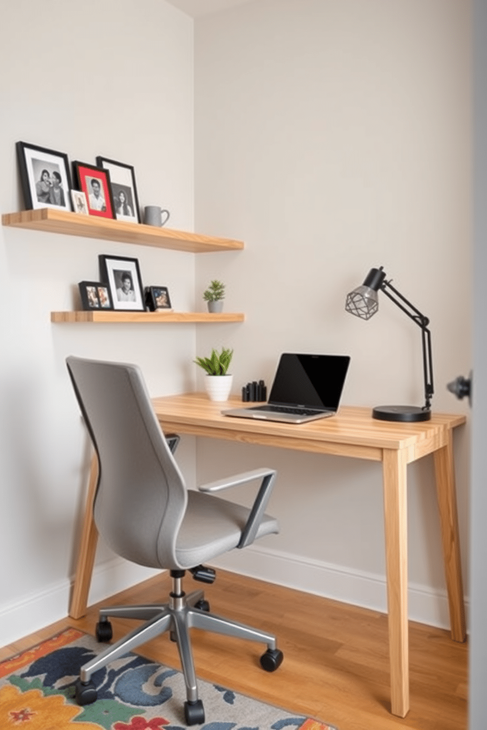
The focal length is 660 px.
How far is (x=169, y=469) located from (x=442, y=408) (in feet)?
3.76

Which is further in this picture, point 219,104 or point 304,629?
point 219,104

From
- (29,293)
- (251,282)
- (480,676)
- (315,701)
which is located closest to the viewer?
(480,676)

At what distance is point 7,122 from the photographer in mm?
2260

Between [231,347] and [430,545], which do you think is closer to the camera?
[430,545]

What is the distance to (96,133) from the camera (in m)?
2.60

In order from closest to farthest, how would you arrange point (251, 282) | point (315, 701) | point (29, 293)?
point (315, 701), point (29, 293), point (251, 282)

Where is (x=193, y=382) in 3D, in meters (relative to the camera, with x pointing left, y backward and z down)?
(0.24, -3.15, 0.08)

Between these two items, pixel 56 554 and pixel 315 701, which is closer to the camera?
pixel 315 701

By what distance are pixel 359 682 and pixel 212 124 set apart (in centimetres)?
236

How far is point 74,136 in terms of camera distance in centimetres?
251

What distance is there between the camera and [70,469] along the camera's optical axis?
2.57 meters

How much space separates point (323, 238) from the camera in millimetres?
2705

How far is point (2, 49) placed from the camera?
2.23 metres

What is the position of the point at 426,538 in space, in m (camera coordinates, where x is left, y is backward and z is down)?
(-0.70, -2.51, 0.66)

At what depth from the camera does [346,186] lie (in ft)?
8.64

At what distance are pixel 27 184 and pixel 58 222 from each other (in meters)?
0.18

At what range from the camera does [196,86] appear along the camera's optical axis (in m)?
3.06

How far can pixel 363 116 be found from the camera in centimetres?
258

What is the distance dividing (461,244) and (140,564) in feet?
5.09

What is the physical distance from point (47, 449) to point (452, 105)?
1.94 meters

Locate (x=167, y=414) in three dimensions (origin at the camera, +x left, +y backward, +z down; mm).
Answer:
(284, -2473, 185)

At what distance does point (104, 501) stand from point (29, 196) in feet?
3.52
